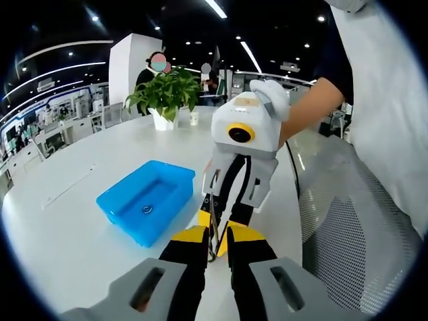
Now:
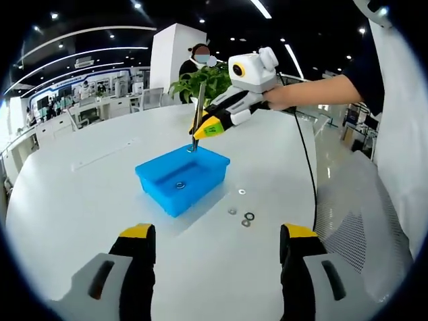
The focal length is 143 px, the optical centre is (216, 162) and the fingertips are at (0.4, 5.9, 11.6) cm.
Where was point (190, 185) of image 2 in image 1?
[158, 207]
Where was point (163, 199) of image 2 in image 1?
[132, 229]
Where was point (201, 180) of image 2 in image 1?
[169, 200]
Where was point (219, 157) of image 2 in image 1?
[183, 171]
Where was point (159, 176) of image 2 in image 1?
[123, 204]
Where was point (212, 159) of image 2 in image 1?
[176, 174]
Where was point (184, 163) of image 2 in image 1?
[147, 183]
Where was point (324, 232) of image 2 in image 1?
[311, 225]
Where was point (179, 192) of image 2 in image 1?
[148, 217]
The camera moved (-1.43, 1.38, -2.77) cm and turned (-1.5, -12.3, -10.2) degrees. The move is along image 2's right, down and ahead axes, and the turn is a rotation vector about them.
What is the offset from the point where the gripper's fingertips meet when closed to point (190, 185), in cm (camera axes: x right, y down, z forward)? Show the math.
In image 1: (158, 207)
Lens distortion: too large to triangulate
Estimated depth ≈ 22.5 cm
Right of the camera ≈ -4.2 cm
Down from the camera ≈ 3.8 cm
From the fingertips = (right, down, depth) - fingertips = (-4.2, 3.8, 22.5) - (0.4, 5.9, 11.6) = (-4.6, -2.1, 10.9) cm
Is that point where the fingertips would close? no
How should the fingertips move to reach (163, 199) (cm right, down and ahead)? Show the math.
In image 1: (132, 229)
Lens distortion: too large to triangulate
Estimated depth ≈ 20.3 cm
Right of the camera ≈ -8.2 cm
Down from the camera ≈ 5.8 cm
From the fingertips = (right, down, depth) - fingertips = (-8.2, 5.8, 20.3) - (0.4, 5.9, 11.6) = (-8.6, -0.1, 8.7) cm
Is that point where the fingertips would close? no
